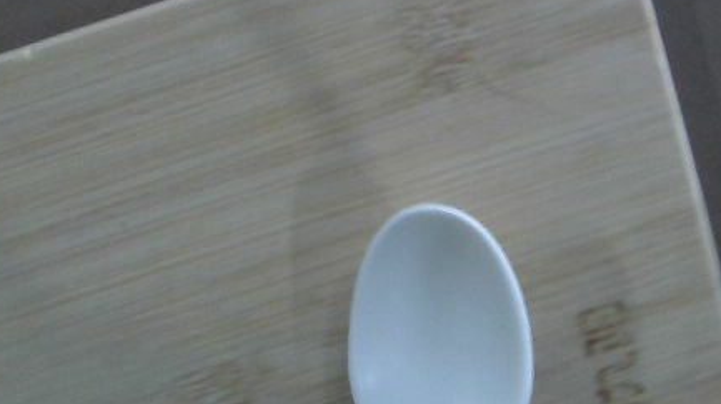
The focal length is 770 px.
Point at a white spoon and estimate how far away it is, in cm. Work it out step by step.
Position in the image: (440, 336)
Edge pixels: (350, 372), (532, 372)
Size in pixels = 532 − 350 = 182 px
Real size ≈ 3.4 cm
Depth = focal length × real size / size in pixels = 770 × 3.4 / 182 = 14.4 cm
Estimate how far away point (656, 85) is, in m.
0.156
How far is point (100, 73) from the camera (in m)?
0.155
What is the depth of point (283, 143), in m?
0.157
